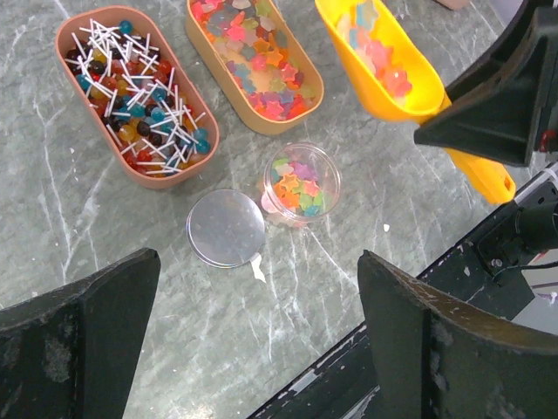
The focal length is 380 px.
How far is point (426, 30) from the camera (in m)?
0.580
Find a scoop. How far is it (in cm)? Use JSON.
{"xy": [428, 100], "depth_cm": 27.9}
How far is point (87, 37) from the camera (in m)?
0.382
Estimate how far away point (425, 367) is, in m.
0.083
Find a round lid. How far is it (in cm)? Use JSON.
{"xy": [225, 224], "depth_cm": 40.2}
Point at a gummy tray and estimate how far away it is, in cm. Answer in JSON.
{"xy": [261, 124], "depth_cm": 41.9}
